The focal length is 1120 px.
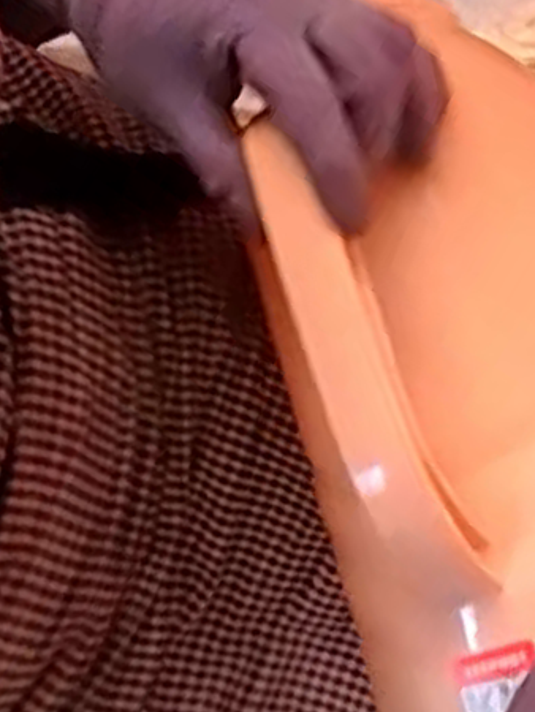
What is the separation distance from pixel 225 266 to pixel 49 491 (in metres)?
0.133

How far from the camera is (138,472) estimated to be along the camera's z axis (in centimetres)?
47.9

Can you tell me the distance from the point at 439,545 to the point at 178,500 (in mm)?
166

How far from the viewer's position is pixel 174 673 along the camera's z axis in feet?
1.714

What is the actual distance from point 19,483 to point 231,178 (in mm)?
131

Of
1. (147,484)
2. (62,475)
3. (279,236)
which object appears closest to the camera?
(279,236)

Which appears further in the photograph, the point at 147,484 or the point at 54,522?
the point at 147,484

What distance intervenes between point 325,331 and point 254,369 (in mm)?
140

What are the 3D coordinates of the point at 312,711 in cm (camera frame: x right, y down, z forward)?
(2.2, 16.2, 52.6)

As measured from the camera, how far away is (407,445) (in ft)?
1.209

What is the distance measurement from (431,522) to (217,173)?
0.455 ft

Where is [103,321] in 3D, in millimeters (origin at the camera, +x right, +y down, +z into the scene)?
(-64, -14, 455)

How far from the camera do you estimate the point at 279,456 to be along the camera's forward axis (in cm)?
52.6

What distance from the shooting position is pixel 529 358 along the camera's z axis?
1.395 ft

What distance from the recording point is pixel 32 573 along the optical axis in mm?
422

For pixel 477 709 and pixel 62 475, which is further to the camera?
pixel 62 475

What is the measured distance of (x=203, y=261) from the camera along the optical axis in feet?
1.641

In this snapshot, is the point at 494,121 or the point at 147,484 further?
the point at 147,484

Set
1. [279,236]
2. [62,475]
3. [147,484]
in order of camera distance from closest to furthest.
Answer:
[279,236], [62,475], [147,484]

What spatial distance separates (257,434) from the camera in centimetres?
51.9

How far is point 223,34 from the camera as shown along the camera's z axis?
362 millimetres

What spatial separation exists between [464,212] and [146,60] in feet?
0.456

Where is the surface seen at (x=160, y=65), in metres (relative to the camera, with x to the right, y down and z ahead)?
(-0.036, -0.098, 0.376)
